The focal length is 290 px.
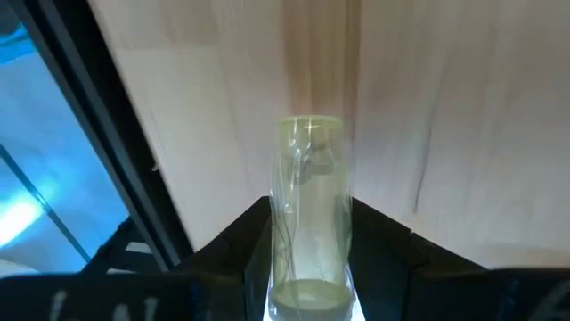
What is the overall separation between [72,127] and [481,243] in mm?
1541

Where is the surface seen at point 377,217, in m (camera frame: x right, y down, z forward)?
(0.027, 0.017, 0.084)

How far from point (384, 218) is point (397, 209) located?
43 millimetres

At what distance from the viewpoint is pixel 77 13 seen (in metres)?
0.107

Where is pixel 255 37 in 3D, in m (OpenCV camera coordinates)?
(-0.009, -0.039, 0.094)

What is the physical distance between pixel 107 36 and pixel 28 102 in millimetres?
1546

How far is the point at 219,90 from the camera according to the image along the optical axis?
10.9 centimetres

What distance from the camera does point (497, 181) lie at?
0.334 feet

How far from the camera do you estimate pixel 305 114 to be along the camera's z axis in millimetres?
105

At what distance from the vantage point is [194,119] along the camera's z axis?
120 mm

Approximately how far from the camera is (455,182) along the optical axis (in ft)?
0.349

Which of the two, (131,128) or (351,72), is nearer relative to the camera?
(351,72)

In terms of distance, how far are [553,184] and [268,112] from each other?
10.2 cm

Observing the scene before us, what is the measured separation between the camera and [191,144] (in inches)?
5.05

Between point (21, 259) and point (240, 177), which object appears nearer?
point (240, 177)

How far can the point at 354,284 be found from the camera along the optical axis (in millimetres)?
94

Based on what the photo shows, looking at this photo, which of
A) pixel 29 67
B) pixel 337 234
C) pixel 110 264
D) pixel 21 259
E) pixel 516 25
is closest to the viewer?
pixel 516 25
